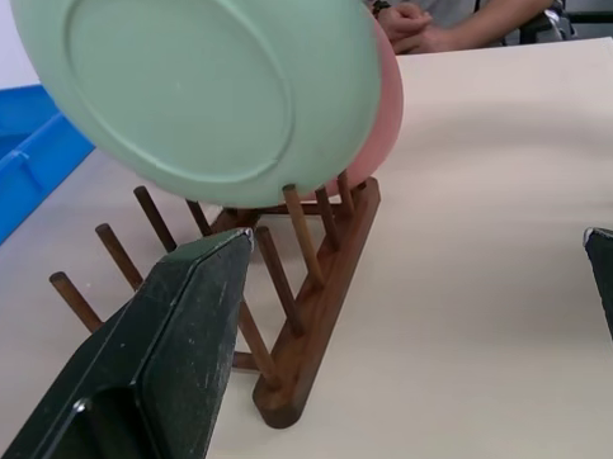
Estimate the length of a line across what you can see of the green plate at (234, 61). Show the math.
True size ~ 17.4 cm
Endpoints: (32, 61), (377, 61)
Size in pixels = 377 - 32 = 345 px
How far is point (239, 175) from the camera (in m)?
0.277
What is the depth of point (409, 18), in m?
0.883
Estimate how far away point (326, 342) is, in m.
0.297
